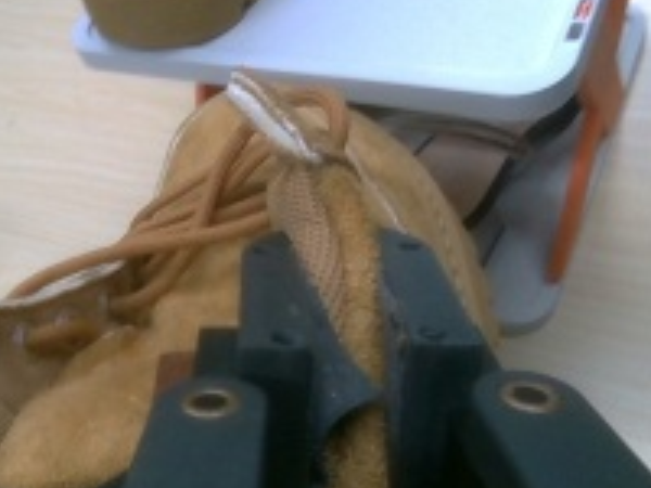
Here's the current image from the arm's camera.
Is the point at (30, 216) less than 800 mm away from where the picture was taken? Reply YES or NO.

YES

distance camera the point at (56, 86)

618 mm

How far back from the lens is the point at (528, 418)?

69 mm

